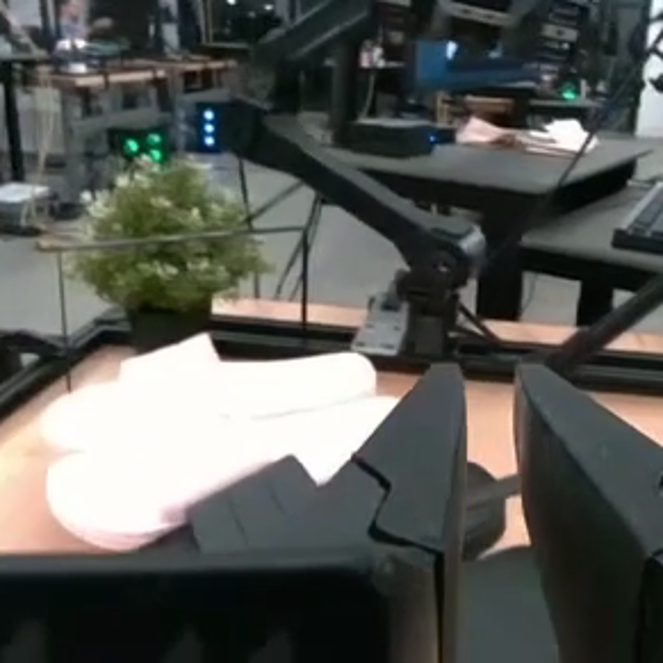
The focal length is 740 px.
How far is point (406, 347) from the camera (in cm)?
80.5
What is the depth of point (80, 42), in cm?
499.2
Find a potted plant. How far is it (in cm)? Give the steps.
Location: (162, 279)
Edge pixels: (105, 299), (232, 196)
Apparent size = √((232 - 105)² + (299 - 196)²) = 164 px
Actual size ≈ 15.3 cm
Depth = focal length · actual size / apparent size = 740 · 15.3 / 164 = 69.0 cm
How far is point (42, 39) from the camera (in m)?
4.352
